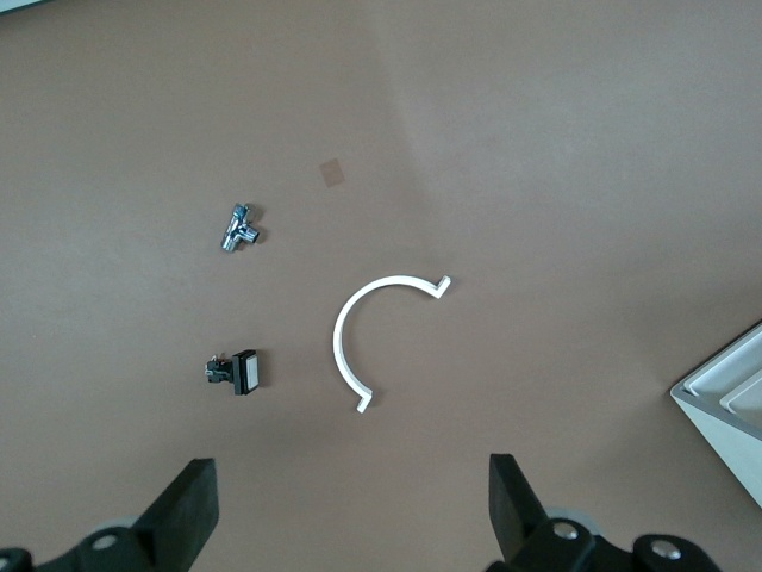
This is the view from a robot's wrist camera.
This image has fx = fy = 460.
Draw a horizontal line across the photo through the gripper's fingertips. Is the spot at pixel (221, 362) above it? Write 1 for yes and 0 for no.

1

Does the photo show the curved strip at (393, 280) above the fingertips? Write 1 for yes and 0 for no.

1

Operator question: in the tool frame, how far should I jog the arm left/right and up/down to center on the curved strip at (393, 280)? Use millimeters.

20 millimeters right and 40 millimeters up

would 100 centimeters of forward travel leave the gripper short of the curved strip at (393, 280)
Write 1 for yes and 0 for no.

0

